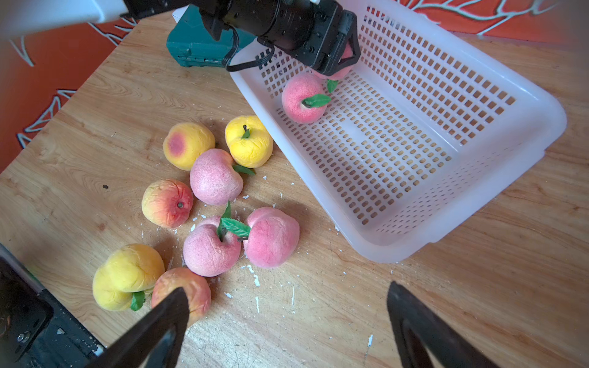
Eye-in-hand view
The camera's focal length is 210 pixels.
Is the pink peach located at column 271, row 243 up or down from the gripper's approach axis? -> Shift down.
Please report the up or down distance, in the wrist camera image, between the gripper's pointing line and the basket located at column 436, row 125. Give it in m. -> Moving 0.014 m up aligns it.
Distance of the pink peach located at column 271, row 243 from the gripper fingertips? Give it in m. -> The gap is 0.152 m.
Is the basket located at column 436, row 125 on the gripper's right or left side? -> Right, judging by the image.
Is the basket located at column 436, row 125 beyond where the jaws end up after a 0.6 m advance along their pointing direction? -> No.
